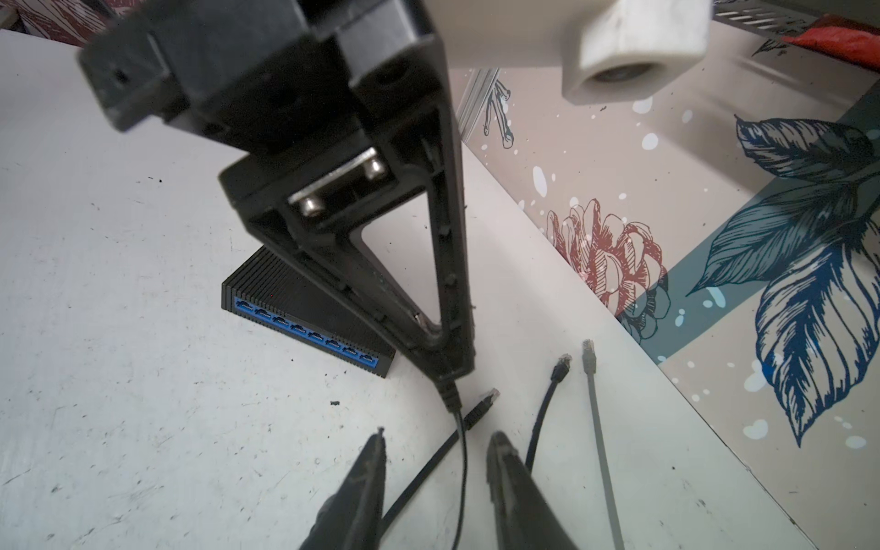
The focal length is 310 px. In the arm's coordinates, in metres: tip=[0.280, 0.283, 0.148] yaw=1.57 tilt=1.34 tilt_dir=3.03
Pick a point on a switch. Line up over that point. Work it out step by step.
Switch: pixel (260, 274)
Spot straight below the gripper: (331, 542)
Gap right in the image: about -0.100 m
Gap up in the image: about 0.150 m
Image right, in the arm's axes = (cos(yaw), sin(yaw)) = (cos(1.57), sin(1.57)) = (0.001, 1.000)
Image up, in the arm's axes = (-sin(yaw), cos(yaw)) = (-1.000, 0.001)
Move = gap right * image right + gap up * image up = -0.100 * (0.001, 1.000) + 0.150 * (-1.000, 0.001) = (-0.150, -0.100) m
New position = tip + move = (0.280, 0.283) + (-0.150, -0.100) = (0.130, 0.183) m
Length of the move = sqrt((-0.150)^2 + (-0.100)^2) = 0.180 m
Lined up before moving (within 0.02 m)? 0.180 >= 0.02, so no
